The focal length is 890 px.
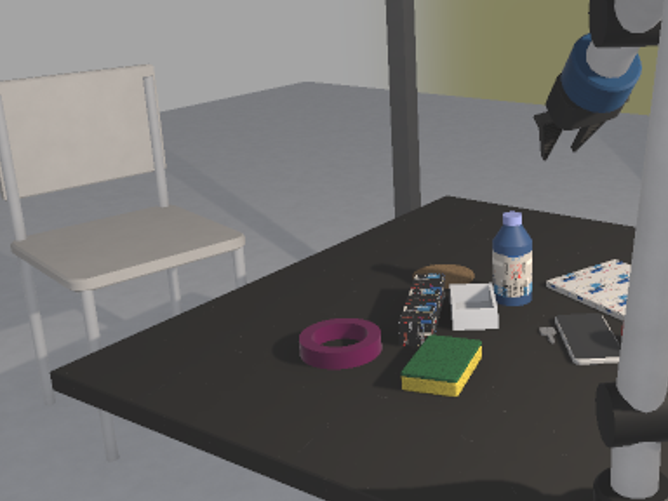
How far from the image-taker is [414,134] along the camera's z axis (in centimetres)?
257.5

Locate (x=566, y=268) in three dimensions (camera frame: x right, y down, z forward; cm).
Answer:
(39.3, 3.2, 147.4)

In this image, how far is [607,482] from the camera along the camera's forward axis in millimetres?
847

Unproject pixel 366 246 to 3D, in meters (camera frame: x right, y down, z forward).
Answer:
(0.063, -0.008, 1.650)

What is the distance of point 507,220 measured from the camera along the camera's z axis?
4.328 ft

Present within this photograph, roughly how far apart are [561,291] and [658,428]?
0.603 metres

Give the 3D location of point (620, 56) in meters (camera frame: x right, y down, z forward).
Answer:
(0.276, -0.188, 0.826)

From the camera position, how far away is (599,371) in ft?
3.704

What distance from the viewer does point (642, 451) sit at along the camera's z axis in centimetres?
80.1

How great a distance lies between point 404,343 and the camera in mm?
1244

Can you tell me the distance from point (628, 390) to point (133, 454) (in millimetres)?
1681

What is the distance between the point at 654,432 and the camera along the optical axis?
78.7 cm

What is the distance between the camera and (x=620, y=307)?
4.225 feet

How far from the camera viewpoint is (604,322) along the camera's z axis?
124.6cm
